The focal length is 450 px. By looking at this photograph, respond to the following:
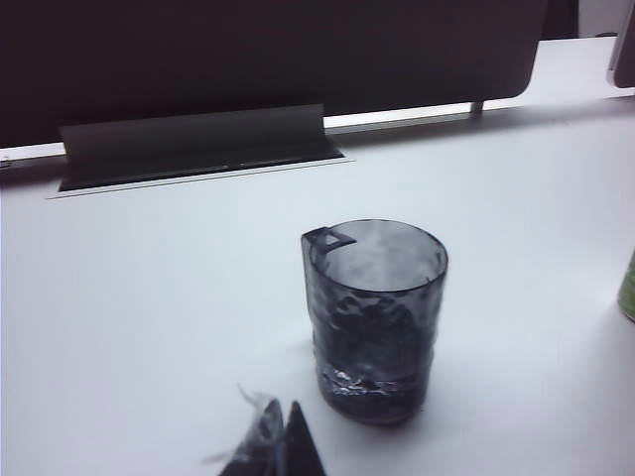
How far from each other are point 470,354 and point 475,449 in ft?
0.243

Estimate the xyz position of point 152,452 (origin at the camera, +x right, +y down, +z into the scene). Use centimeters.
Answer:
(-9.7, 11.9, 25.2)

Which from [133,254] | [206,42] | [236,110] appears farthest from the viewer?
[236,110]

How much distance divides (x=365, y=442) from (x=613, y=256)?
310 millimetres

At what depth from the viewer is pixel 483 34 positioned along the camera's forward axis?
729mm

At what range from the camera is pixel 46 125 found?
60.9cm

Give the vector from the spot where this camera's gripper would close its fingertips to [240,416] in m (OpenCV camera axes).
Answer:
(-0.042, 0.068, 0.177)

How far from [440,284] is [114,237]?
1.164 feet

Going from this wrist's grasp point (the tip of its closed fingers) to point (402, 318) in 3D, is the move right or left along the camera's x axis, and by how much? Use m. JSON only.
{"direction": "right", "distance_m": 0.048}

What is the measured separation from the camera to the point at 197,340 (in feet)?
1.076

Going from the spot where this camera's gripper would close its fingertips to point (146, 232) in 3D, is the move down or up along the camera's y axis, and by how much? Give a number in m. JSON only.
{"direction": "up", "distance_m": 0.045}

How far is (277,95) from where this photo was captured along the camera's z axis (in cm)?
68.0

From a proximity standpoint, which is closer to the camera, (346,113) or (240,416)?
(240,416)

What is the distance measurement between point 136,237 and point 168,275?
0.279 ft

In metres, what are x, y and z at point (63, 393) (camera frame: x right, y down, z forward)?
(-0.167, 0.098, 0.288)

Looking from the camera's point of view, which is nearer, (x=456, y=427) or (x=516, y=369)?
(x=456, y=427)

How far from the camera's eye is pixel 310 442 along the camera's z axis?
10.07 inches

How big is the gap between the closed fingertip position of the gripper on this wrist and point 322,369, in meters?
0.179

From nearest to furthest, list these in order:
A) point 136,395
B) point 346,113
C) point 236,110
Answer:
point 136,395 → point 236,110 → point 346,113

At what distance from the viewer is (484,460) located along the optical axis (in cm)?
24.6

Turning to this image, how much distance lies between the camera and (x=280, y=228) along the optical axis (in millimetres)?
471

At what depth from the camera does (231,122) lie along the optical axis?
2.142ft

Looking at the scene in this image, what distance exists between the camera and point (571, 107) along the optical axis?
0.868 meters

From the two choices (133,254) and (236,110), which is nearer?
(133,254)

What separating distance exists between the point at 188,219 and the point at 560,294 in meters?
0.366

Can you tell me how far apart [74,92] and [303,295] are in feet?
1.491

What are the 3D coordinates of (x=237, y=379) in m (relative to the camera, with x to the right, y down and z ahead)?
(-0.058, 0.092, 0.297)
